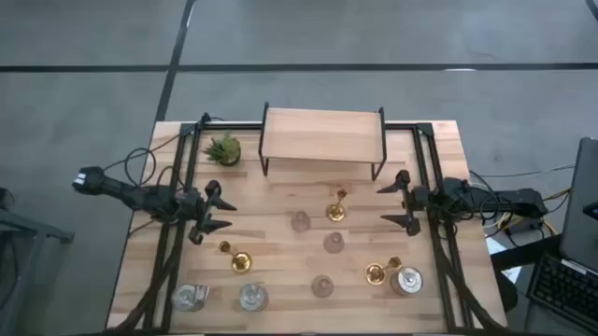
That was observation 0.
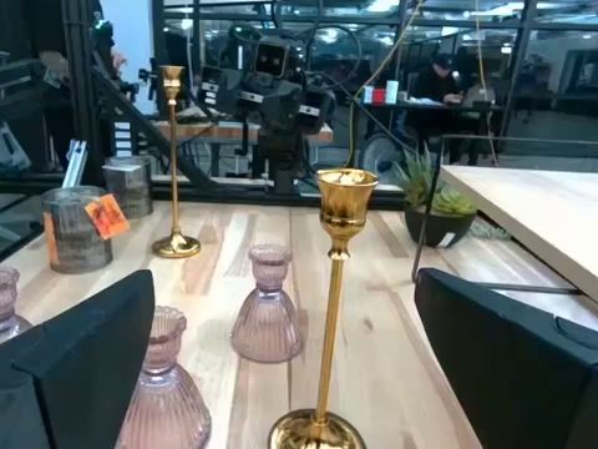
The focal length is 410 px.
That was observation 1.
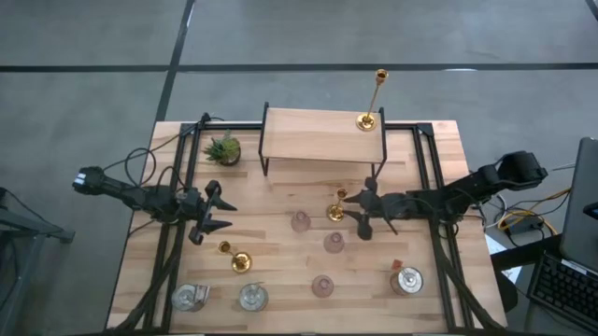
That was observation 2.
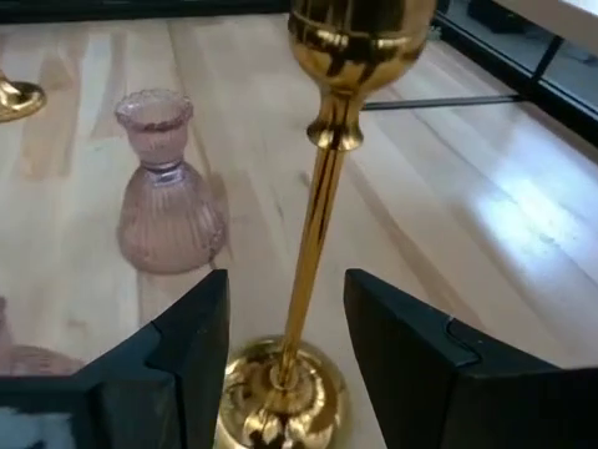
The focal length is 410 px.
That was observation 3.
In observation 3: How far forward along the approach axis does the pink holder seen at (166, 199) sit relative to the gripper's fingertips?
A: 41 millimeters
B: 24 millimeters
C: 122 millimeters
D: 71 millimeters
C: 122 millimeters
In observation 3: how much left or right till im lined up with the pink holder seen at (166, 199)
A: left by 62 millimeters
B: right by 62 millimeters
A: left by 62 millimeters
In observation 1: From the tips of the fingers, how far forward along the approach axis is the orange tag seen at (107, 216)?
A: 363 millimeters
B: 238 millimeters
A: 363 millimeters
